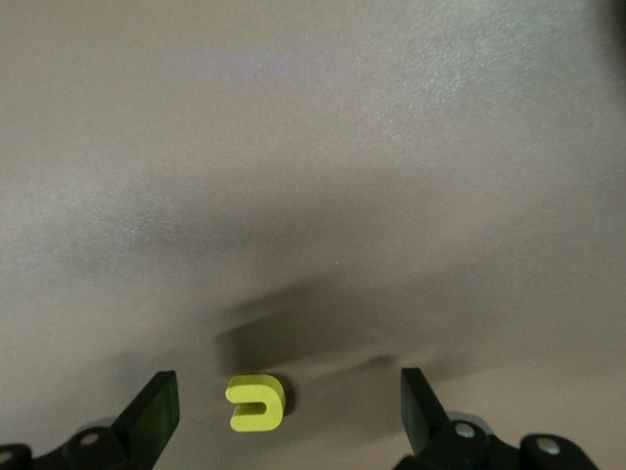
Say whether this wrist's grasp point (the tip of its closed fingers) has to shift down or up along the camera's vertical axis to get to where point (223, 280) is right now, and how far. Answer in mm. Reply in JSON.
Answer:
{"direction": "up", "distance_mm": 42}

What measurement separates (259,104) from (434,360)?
125 millimetres

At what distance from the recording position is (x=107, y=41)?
13.9 centimetres

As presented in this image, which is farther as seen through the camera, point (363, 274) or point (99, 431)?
point (363, 274)

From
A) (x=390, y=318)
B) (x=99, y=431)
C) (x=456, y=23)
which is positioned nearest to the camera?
(x=99, y=431)

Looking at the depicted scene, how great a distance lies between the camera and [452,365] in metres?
0.16

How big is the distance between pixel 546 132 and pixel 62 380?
0.23 m

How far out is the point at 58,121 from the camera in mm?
147

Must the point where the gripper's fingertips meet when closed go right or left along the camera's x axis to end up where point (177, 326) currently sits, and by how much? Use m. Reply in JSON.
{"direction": "left", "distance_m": 0.049}

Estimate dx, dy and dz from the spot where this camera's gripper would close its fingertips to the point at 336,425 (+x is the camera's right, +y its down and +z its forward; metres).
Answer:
(0.021, 0.025, 0.004)

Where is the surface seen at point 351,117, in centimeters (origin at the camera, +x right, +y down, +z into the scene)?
(1.3, -4.4, 14.0)

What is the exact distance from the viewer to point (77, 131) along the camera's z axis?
147 mm

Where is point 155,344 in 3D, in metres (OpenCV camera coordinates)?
(-0.070, 0.047, 0.166)

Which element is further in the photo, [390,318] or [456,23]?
[390,318]

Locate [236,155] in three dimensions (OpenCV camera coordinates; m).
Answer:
(-0.030, -0.031, 0.145)

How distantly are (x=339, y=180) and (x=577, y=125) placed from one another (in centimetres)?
8.8

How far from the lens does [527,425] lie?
0.16 meters

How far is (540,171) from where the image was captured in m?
0.14

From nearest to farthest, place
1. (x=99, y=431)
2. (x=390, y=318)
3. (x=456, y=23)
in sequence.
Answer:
1. (x=99, y=431)
2. (x=456, y=23)
3. (x=390, y=318)

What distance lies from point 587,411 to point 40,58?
260mm

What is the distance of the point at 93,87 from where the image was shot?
0.469 feet

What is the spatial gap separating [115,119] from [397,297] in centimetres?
13.0

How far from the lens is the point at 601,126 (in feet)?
0.44

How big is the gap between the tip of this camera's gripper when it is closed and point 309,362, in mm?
10

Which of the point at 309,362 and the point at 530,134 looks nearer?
the point at 530,134

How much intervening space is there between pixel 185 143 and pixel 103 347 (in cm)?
9.9

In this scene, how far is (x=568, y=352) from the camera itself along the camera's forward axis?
0.15 m
